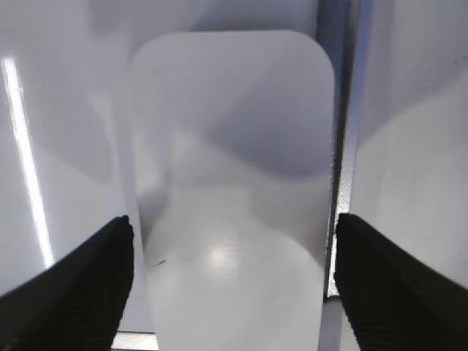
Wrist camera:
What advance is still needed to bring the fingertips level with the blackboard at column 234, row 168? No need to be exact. Estimated 6 mm.
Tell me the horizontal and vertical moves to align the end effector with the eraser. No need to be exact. That's 0 mm to the left and 17 mm up.
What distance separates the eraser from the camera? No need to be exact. Roughly 119 mm.
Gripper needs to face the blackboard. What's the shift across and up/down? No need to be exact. Move the gripper 1 mm to the right and 23 mm up.
